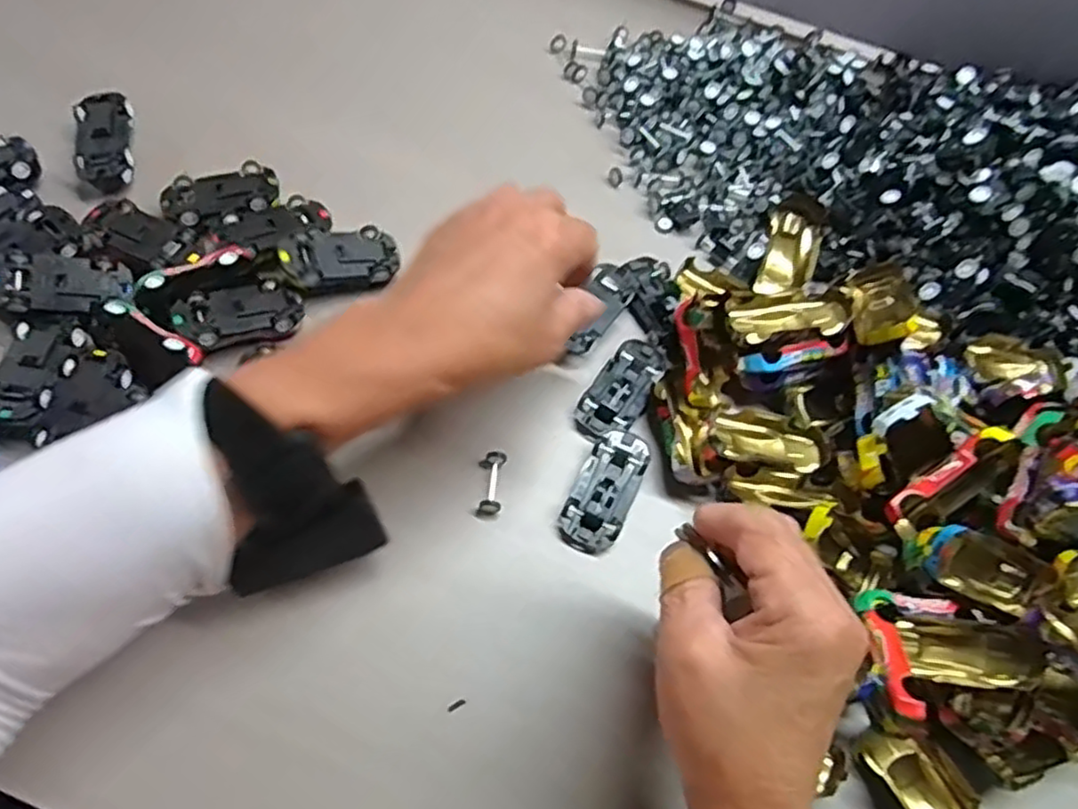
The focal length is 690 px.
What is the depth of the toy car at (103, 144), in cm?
40.2
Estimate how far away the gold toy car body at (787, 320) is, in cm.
37.6
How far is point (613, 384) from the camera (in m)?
0.365
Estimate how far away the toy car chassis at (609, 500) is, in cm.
34.9
